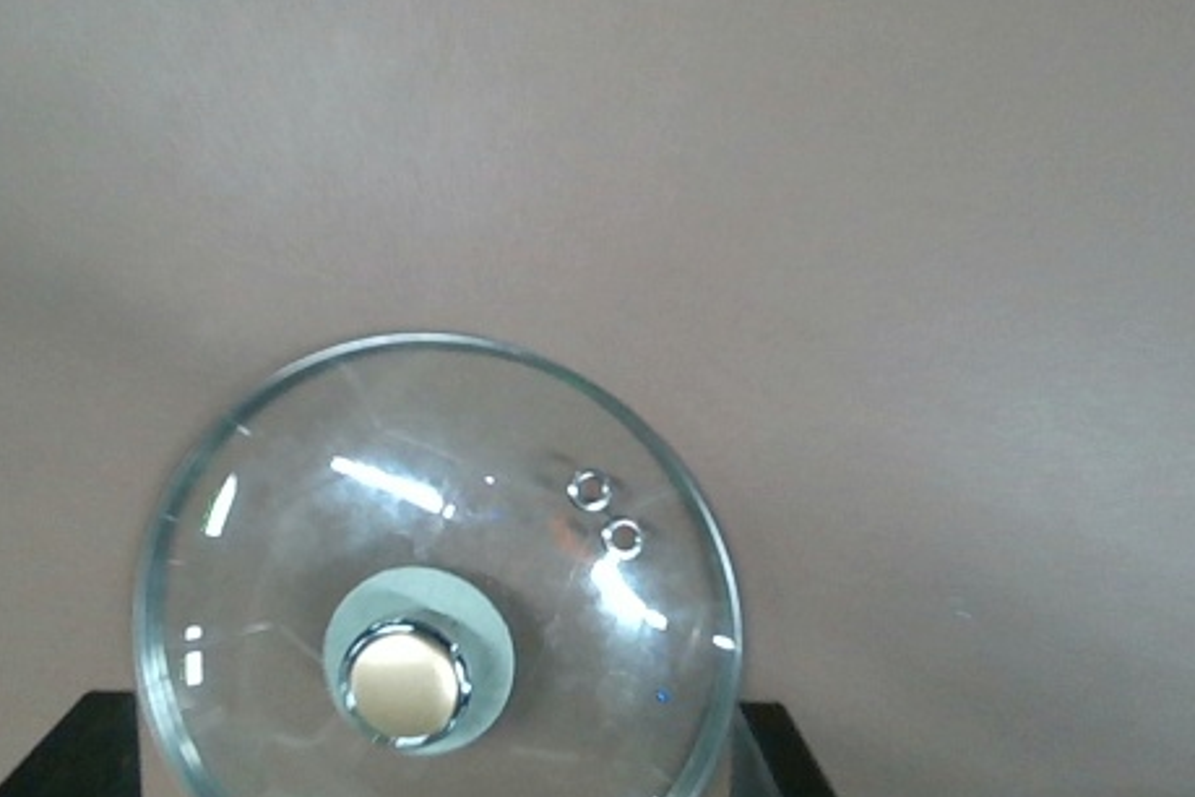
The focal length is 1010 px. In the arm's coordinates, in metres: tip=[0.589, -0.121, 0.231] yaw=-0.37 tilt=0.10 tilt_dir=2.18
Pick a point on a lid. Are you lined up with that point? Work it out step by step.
Lid: at (545, 517)
Spot straight below the gripper: (527, 513)
Gap right in the image ≈ 0.007 m
Gap up in the image ≈ -0.001 m
Image right, in the arm's axes = (cos(yaw), sin(yaw)) = (cos(-0.37), sin(-0.37)) = (0.932, -0.362)
Image up, in the arm's axes = (-sin(yaw), cos(yaw)) = (0.362, 0.932)
Move = gap right * image right + gap up * image up = 0.007 * (0.932, -0.362) + (-0.001) * (0.362, 0.932) = (0.006, -0.003) m
New position = tip + move = (0.589, -0.121) + (0.006, -0.003) = (0.595, -0.124) m
Distance to move = sqrt(0.006^2 + (-0.003)^2) = 0.007 m
Lined up (within 0.02 m)? 0.007 < 0.02, so yes
